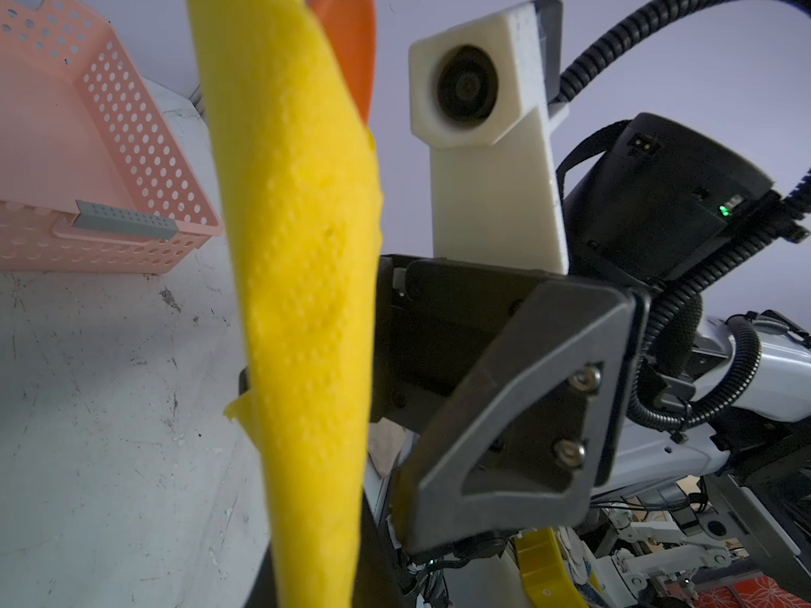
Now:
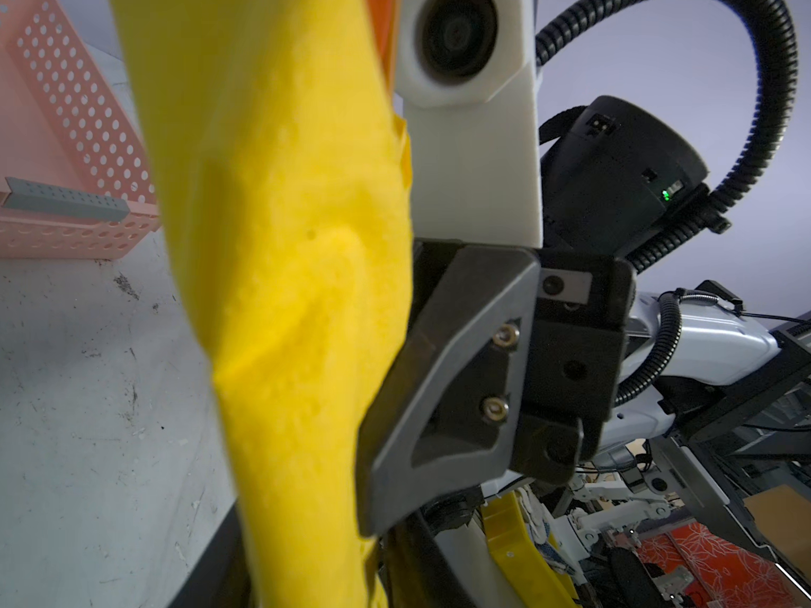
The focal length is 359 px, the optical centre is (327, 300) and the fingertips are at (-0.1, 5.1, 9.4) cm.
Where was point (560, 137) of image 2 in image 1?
[604, 153]
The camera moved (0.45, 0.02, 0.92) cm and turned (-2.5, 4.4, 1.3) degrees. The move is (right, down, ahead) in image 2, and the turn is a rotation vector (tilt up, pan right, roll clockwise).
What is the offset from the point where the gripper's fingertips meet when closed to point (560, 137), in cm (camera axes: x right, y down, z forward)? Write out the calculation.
Match in image 1: (604, 153)
Lens distortion: small, but non-square pixels can throw off triangulation
Depth by eye ≈ 16.9 cm
Right of the camera ≈ 11.0 cm
Down from the camera ≈ -7.2 cm
From the fingertips = (right, down, depth) - fingertips = (11.0, -7.2, 16.9) - (-0.1, 5.1, 9.4) = (11.1, -12.3, 7.5) cm
Between the fingers? no
